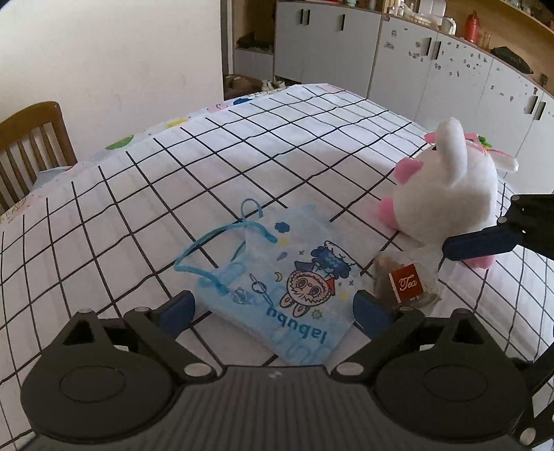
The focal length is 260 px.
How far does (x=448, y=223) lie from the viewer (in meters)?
0.147

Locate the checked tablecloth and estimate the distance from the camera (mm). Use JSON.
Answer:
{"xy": [208, 167], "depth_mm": 242}

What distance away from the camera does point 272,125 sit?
0.303 meters

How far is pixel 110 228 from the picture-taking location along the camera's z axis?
186 mm

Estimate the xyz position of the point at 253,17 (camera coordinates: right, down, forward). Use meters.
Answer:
(-0.221, -2.236, 2.033)

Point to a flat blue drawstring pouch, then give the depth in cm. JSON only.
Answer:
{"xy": [287, 278], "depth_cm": 16.2}

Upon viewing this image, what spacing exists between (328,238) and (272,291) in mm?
61

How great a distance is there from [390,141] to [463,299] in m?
0.224

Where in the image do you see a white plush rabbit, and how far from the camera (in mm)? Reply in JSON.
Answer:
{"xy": [447, 194], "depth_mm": 140}

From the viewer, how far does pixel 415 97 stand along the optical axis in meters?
1.452

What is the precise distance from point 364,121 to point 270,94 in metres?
0.157

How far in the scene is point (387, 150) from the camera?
0.932 feet

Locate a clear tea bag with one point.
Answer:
(409, 281)

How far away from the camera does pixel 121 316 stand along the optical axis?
0.141 metres

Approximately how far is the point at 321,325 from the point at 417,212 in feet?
0.326

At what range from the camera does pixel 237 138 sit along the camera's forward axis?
0.279 meters

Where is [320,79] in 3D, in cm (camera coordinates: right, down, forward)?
(38.6, -127.3, 190.3)

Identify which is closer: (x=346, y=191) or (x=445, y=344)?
(x=445, y=344)

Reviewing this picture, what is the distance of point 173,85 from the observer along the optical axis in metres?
0.875

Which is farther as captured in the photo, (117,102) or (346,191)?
(117,102)

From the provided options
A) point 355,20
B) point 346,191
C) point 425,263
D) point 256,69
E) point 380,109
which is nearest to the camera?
point 425,263
